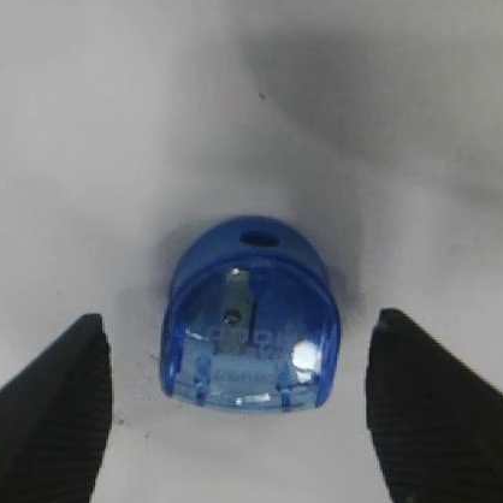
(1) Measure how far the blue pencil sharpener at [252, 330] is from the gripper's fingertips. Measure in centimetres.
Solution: 0.4
